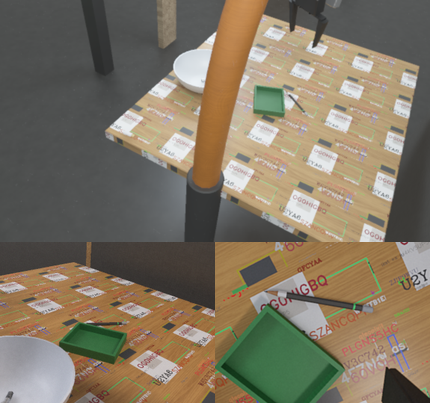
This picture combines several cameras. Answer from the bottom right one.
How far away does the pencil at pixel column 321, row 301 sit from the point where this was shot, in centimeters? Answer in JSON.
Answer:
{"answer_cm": 30.1}
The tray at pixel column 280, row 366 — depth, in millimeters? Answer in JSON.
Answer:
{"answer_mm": 315}
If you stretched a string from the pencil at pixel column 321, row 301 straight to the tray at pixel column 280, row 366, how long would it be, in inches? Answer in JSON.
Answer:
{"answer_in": 3.5}
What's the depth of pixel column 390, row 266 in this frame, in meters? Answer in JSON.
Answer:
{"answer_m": 0.309}
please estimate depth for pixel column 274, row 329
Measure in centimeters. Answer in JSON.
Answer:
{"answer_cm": 30.5}
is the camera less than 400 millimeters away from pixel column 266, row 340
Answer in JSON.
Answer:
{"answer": true}
